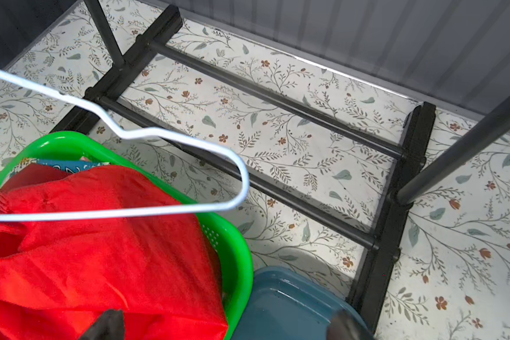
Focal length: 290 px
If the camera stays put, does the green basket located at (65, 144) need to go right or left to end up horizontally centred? Right
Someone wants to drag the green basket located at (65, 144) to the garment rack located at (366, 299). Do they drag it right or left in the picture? Right
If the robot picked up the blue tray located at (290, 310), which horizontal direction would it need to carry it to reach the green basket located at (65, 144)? Left
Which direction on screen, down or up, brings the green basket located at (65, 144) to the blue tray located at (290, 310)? Down
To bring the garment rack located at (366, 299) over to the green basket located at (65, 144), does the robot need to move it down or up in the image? Up
